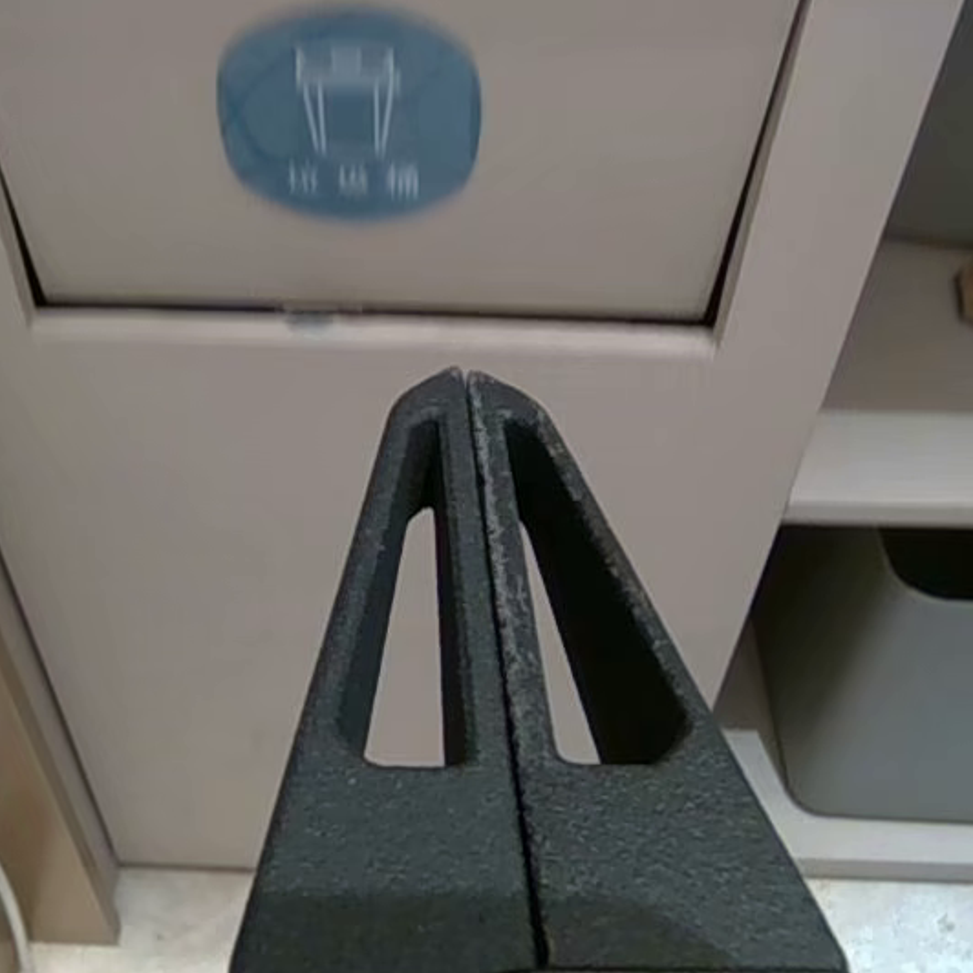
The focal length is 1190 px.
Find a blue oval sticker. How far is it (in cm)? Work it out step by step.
Pixel: (350, 97)
Endpoints: (220, 113), (480, 113)
Size in pixels = 480 - 220 = 260 px
True size: about 10.0 cm
Depth = focal length * true size / size in pixels = 1190 * 10.0 / 260 = 45.8 cm
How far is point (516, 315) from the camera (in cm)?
53.5
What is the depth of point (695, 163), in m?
0.46
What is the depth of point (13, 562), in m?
0.69
